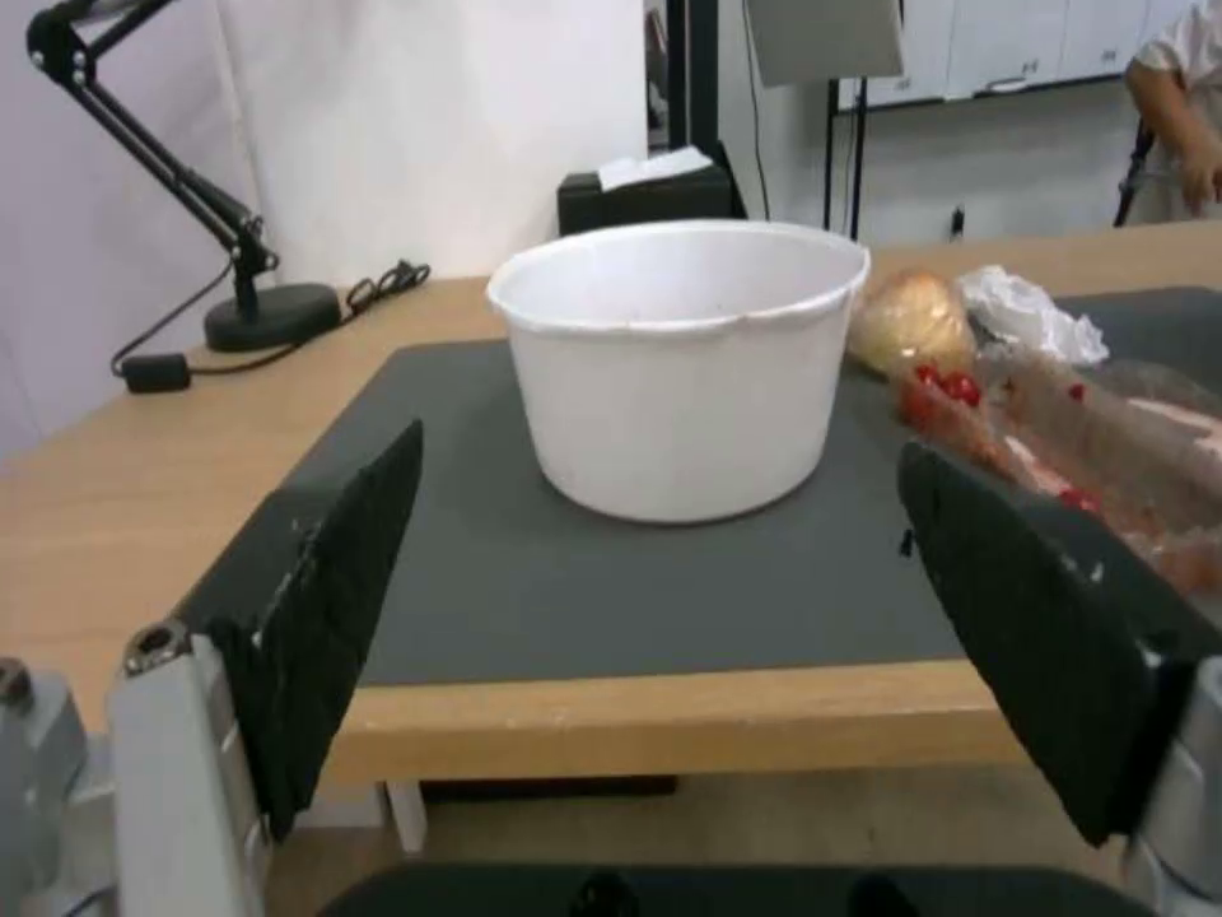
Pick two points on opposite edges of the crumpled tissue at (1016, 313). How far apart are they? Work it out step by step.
Actual span ≈ 13.4 cm
Opposite edges: (960, 285), (1107, 358)
Span in pixels = √((1107 − 960)² + (358 − 285)²) = 164 px
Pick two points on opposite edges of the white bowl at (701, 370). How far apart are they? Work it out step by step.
Actual span ≈ 18.3 cm
Opposite edges: (517, 379), (839, 365)
Span in pixels = √((839 − 517)² + (379 − 365)²) = 322 px
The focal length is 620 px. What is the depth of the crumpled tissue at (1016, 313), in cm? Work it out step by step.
Depth = focal length × actual span / span in pixels = 620 × 13.4 / 164 = 50.7 cm
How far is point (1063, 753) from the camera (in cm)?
8.4
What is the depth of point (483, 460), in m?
0.45
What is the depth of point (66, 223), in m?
0.88
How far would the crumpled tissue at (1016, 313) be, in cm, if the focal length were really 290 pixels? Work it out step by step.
Depth = focal length × actual span / span in pixels = 290 × 13.4 / 164 = 23.7 cm
